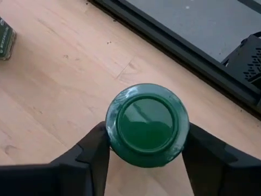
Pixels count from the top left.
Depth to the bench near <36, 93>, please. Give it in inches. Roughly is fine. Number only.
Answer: 8
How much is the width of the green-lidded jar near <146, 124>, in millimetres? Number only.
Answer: 43
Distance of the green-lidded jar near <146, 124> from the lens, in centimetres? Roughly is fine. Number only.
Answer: 9
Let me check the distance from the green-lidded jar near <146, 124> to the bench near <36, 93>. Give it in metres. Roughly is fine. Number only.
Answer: 0.17
